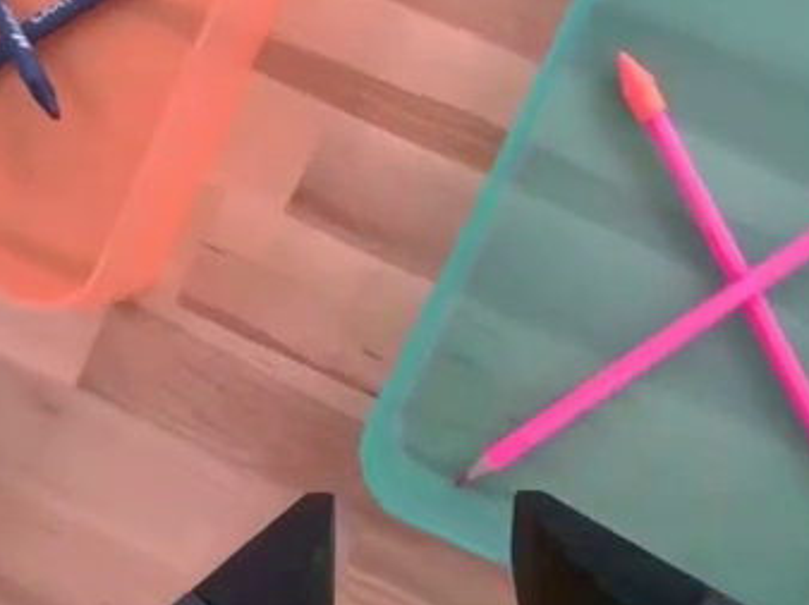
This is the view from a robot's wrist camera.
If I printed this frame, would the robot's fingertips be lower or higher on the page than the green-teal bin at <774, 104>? lower
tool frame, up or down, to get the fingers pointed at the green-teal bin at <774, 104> up
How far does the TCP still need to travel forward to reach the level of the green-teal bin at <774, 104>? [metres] 0.203 m
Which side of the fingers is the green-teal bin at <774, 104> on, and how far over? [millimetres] 139 mm to the right
